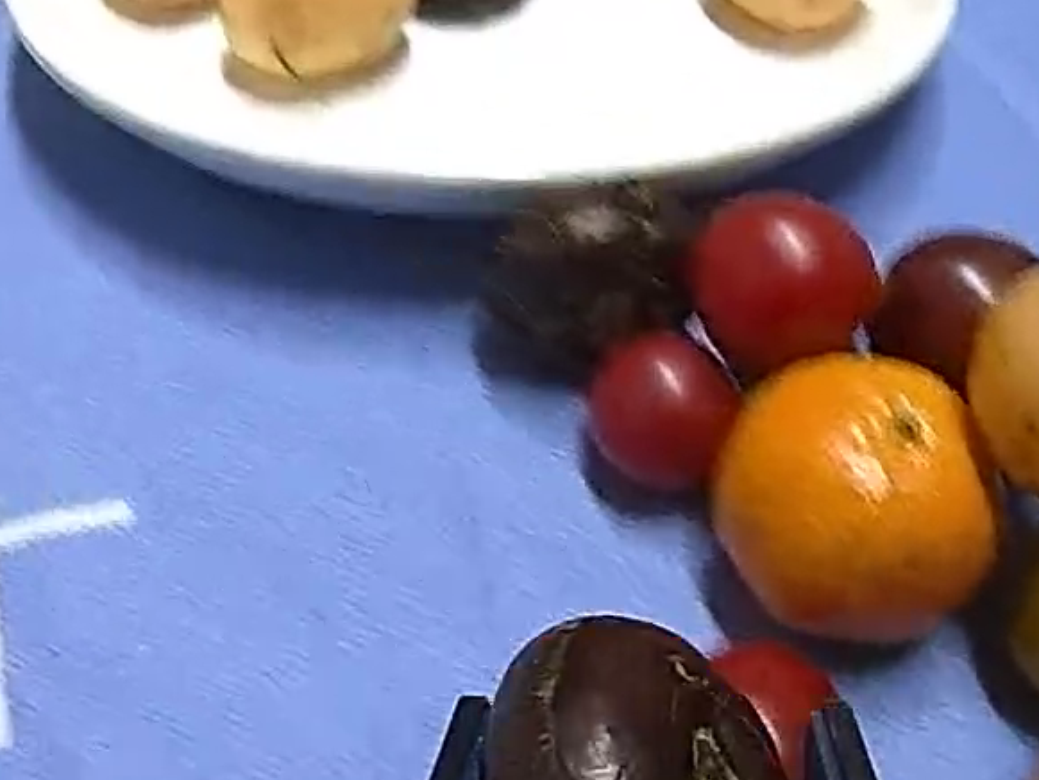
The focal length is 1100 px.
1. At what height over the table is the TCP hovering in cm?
3.9 centimetres
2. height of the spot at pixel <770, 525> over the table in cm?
2.7 centimetres
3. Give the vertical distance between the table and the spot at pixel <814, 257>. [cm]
4.1 centimetres
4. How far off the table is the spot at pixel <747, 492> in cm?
2.6 centimetres
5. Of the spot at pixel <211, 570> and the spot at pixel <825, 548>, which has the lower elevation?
the spot at pixel <211, 570>
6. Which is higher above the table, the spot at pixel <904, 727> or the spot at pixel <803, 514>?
the spot at pixel <803, 514>
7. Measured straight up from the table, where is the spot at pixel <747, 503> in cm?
2.5 centimetres
